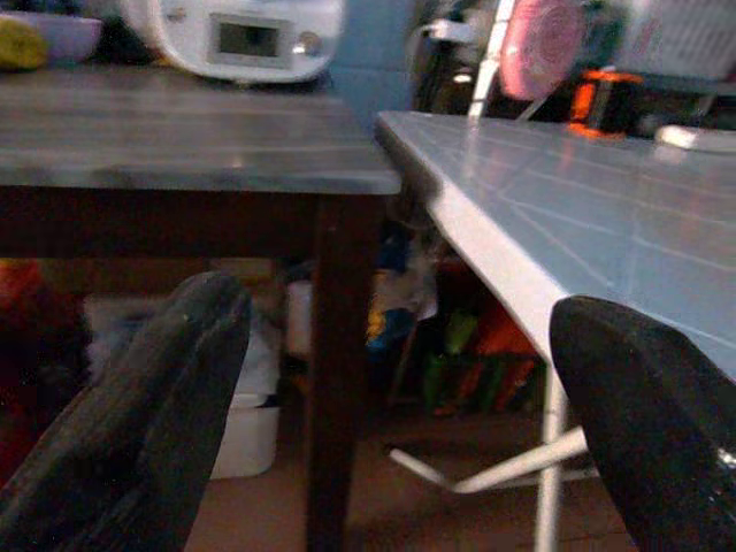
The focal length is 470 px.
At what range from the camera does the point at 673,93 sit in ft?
2.653

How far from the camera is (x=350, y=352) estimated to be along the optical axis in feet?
1.739

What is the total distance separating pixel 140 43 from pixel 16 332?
0.612 meters

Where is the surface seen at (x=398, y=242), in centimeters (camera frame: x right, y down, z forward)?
(5.5, -6.2, 90.9)

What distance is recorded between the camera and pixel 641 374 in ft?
0.235

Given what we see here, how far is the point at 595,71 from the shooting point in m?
0.689

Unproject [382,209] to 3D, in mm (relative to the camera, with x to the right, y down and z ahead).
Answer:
(11, -59, 432)

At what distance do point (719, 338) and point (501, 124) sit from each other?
536 millimetres

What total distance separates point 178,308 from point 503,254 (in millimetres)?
263

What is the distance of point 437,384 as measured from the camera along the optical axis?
0.996 meters

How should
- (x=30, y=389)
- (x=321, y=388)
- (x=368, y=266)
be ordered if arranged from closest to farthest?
1. (x=368, y=266)
2. (x=321, y=388)
3. (x=30, y=389)

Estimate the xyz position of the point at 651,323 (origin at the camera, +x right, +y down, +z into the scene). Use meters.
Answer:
(0.048, 0.009, 0.078)

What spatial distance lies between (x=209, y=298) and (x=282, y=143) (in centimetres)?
41.1

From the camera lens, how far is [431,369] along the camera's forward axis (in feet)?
3.204

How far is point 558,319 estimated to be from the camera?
3.84 inches

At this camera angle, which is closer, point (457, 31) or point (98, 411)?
point (98, 411)

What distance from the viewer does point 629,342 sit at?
0.246ft

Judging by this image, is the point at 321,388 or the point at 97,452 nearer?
the point at 97,452

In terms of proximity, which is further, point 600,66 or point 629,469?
point 600,66

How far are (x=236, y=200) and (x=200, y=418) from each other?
354 millimetres

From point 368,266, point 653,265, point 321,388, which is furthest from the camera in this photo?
point 321,388

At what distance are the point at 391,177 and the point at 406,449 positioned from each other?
2.594 feet

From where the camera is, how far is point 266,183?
39.3cm
